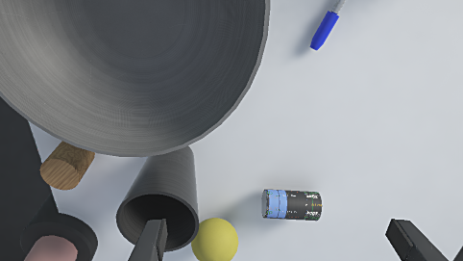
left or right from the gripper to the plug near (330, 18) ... right
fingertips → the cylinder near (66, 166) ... 223 mm
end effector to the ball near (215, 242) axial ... 134 mm
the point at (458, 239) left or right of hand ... right
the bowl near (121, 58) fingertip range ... 212 mm
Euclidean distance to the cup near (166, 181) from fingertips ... 123 mm
